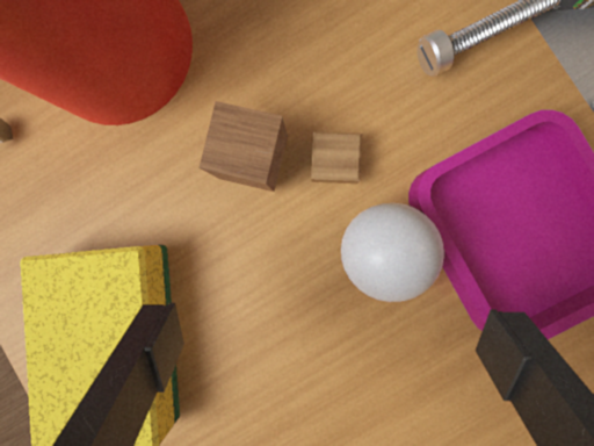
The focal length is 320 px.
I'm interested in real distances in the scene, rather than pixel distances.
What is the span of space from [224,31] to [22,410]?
3.685ft

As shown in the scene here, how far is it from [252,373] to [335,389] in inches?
1.70

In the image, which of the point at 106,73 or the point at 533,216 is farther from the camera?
the point at 533,216

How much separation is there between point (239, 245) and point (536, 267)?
146mm

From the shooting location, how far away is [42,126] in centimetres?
17.6

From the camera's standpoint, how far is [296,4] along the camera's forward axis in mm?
170

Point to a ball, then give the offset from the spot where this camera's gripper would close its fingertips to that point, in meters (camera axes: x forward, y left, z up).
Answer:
(392, 252), offset (0.010, -0.025, 0.024)

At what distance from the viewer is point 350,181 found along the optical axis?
158 mm

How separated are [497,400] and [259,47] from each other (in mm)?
215

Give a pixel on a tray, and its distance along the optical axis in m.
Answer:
(518,221), 0.158 m

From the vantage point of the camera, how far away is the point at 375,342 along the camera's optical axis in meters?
0.163

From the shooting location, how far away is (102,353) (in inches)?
5.67

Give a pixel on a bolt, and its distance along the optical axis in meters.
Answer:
(443, 48), 0.146 meters

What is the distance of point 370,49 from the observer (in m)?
0.167

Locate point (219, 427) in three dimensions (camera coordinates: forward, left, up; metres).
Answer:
(0.166, 0.040, -0.105)

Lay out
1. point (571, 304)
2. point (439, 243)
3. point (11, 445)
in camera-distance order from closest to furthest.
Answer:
point (439, 243)
point (571, 304)
point (11, 445)

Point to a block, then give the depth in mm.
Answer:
(337, 157), 154 mm

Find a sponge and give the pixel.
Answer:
(87, 329)

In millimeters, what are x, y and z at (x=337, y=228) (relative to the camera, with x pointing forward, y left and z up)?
(166, -20, -3)

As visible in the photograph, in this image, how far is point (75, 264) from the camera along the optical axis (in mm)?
146

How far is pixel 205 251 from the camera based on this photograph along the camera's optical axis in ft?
0.554

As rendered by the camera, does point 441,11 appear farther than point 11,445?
No
